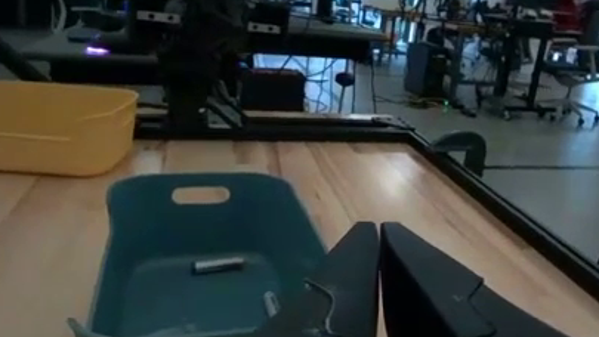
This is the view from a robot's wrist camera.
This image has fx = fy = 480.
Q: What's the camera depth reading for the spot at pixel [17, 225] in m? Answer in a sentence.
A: From where the picture was taken, the spot at pixel [17, 225] is about 0.47 m away.
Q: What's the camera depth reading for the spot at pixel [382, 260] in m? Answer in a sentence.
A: From where the picture was taken, the spot at pixel [382, 260] is about 0.09 m away.
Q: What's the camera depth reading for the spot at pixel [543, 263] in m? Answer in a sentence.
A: From where the picture was taken, the spot at pixel [543, 263] is about 0.46 m away.
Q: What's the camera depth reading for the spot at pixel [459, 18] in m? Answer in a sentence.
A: From where the picture was taken, the spot at pixel [459, 18] is about 4.56 m away.
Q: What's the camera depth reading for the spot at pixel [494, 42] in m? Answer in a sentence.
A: From where the picture was taken, the spot at pixel [494, 42] is about 4.45 m away.
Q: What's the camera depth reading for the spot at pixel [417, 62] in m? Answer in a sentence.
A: From where the picture was taken, the spot at pixel [417, 62] is about 4.49 m away.
